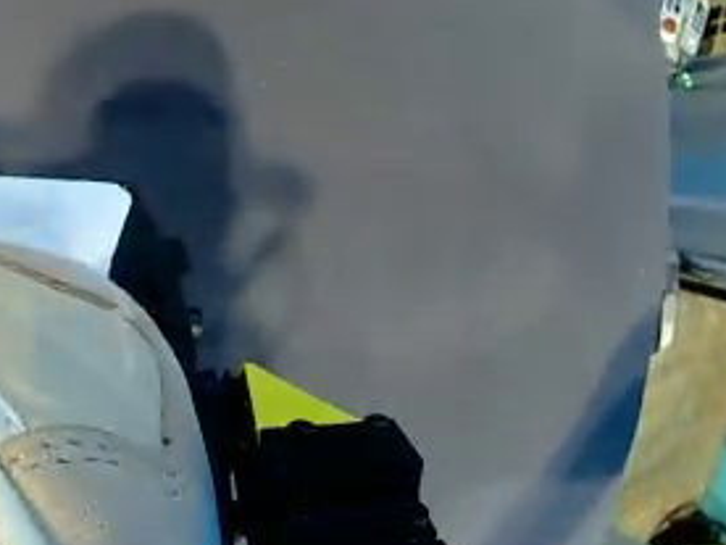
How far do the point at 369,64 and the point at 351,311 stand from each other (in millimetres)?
136

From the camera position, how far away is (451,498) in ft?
1.248

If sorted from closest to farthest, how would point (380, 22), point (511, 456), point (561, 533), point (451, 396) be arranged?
point (380, 22) < point (451, 396) < point (511, 456) < point (561, 533)

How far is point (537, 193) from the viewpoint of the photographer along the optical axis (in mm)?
346

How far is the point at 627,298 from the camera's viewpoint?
1.314ft

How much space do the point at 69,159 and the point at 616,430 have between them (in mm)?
459

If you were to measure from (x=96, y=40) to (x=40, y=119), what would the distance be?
0.049 m

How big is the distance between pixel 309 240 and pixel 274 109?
72 millimetres

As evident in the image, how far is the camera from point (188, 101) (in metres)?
0.258

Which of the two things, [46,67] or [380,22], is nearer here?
[46,67]

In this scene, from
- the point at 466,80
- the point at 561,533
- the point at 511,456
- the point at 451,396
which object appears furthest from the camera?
the point at 561,533

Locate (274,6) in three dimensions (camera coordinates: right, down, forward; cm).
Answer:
(-4.1, -13.7, 26.2)

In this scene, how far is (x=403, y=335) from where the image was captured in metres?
0.331

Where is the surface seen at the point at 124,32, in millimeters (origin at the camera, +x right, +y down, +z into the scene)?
(-115, -118, 238)

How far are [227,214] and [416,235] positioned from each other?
0.358 feet

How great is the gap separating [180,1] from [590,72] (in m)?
0.273

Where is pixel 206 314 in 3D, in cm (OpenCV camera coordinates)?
(-8.1, 2.3, 28.6)

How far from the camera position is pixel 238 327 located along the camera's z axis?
0.964ft

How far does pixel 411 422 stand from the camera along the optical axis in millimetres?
349

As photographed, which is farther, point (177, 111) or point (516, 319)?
point (516, 319)

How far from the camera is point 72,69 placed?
23.3 centimetres

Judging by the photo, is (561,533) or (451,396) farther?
(561,533)

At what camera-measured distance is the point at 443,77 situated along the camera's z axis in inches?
12.03
